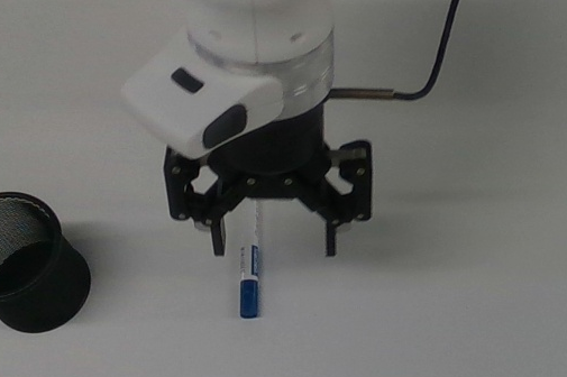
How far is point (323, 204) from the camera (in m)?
0.71
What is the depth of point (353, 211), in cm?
72.0
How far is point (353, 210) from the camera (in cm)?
72.0
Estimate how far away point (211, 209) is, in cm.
70.9
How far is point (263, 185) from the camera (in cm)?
69.4
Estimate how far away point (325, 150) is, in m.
0.69
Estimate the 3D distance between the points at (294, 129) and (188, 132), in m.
0.08
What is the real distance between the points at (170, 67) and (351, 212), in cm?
18.8
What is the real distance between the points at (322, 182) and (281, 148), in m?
0.09
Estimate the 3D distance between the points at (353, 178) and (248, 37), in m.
0.16
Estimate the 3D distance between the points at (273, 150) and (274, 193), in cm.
7.4
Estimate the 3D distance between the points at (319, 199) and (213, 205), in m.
0.07
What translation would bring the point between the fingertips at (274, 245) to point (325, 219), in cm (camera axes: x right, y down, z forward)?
4.3, -2.1, -3.9
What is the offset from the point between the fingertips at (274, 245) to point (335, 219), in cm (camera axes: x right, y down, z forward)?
5.0, -2.1, -3.8
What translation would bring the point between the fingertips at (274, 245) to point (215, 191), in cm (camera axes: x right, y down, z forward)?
-3.7, -4.1, -4.0
